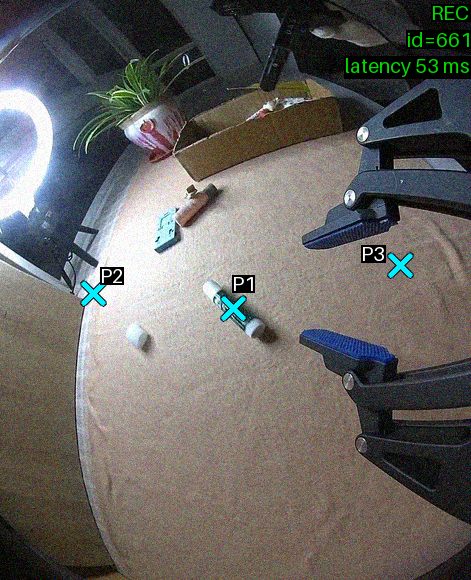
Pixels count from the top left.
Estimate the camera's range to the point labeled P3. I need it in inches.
6.3 inches
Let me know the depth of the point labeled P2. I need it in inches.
13.8 inches
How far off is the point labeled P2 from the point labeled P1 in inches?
12.6 inches
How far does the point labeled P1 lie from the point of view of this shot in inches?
7.7 inches
